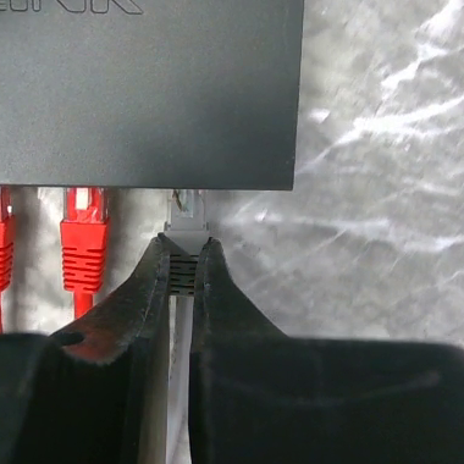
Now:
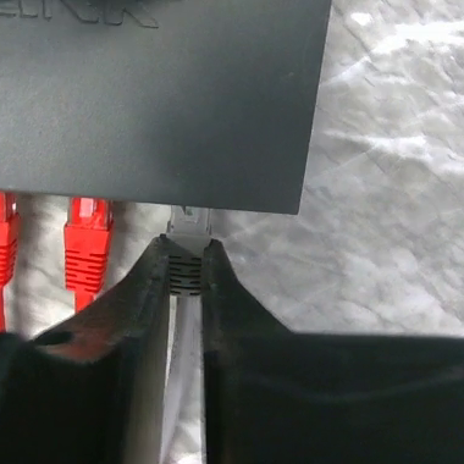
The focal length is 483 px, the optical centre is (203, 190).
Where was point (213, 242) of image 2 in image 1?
on the gripper
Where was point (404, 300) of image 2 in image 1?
hidden
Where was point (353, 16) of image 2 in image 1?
[312, 113]
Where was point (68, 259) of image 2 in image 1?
moved
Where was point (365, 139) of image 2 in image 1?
[332, 224]
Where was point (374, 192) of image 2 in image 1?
[344, 273]
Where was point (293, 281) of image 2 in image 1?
hidden
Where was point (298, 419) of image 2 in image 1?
on the gripper
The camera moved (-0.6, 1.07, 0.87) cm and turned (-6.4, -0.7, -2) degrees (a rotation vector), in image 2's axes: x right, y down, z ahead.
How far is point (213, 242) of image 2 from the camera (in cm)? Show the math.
Match in image 1: it moves with the camera, so can't triangulate
Depth by eye ≈ 13.8 cm
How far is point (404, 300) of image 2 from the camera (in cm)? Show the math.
Match in image 1: hidden, so can't triangulate
Depth by eye ≈ 16.6 cm
